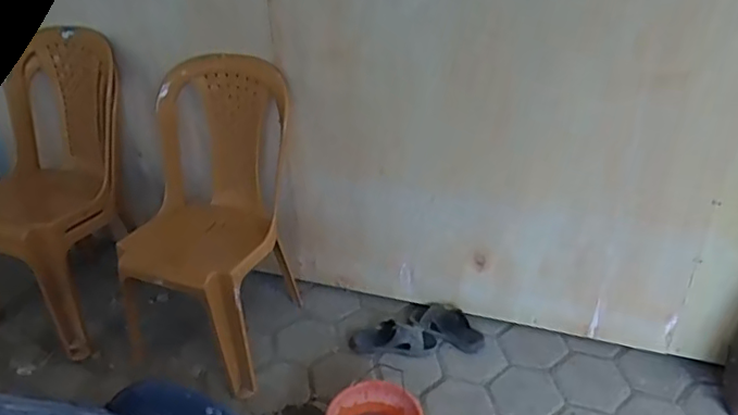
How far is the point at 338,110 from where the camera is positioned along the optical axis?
1.720 metres

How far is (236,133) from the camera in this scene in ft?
5.939

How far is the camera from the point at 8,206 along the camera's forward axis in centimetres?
210.6

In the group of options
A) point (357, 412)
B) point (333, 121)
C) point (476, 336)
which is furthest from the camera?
point (476, 336)

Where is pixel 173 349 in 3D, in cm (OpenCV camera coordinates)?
(-60.1, 43.6, 186.1)

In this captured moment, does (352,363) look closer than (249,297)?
Yes

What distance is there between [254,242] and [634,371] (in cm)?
120.1

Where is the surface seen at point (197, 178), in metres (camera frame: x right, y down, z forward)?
(-0.527, -0.088, 1.858)

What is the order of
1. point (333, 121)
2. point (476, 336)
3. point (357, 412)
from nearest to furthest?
point (357, 412)
point (333, 121)
point (476, 336)

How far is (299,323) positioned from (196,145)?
670 millimetres

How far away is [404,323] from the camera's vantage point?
191.8 cm

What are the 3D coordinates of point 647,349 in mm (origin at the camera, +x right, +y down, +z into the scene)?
(822, 419, 1801)

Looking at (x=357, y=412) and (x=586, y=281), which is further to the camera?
(x=586, y=281)

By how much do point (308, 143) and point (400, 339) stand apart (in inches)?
25.88

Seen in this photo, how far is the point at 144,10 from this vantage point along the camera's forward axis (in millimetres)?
1702

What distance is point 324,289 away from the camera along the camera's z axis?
209.4 centimetres

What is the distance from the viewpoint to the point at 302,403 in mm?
1731

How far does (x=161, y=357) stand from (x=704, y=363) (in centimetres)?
159.6

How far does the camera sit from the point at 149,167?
2056 millimetres

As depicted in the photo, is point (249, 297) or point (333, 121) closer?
point (333, 121)

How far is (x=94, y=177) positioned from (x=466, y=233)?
1194 mm

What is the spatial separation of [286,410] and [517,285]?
2.547ft

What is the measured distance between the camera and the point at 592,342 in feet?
6.047
